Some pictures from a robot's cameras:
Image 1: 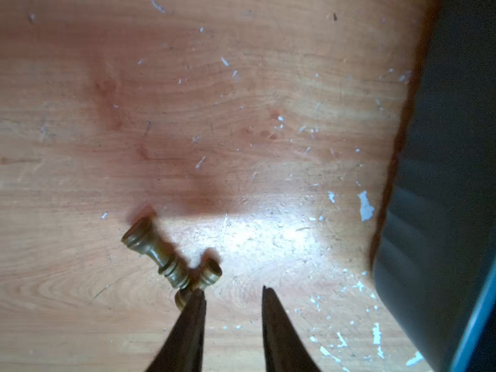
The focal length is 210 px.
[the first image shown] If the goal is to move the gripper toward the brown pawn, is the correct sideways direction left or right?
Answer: left
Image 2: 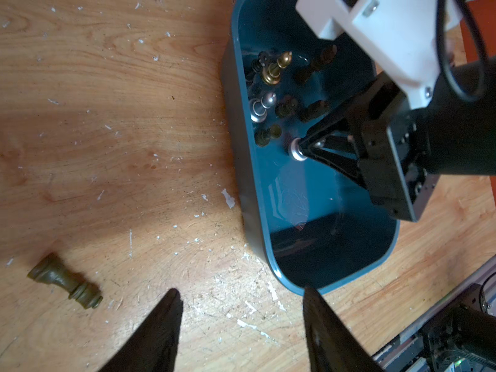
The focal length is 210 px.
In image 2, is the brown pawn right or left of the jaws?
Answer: left
